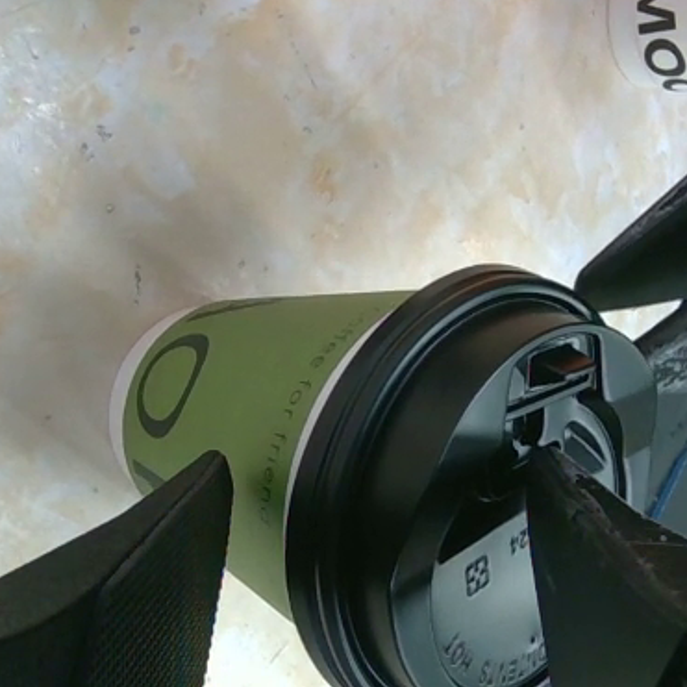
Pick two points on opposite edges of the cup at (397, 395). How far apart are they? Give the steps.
Real size: about 6.7 cm
Edges: (286, 615), (459, 273)
Apparent size = sqrt((459 - 286)^2 + (615 - 273)^2) = 383 px
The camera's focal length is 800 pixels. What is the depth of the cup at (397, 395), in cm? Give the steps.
Depth = focal length * real size / apparent size = 800 * 6.7 / 383 = 14.0 cm
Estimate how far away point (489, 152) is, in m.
0.310
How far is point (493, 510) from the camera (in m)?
0.138
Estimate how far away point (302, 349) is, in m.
0.159
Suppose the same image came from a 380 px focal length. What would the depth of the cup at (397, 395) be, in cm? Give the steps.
Depth = focal length * real size / apparent size = 380 * 6.7 / 383 = 6.6 cm
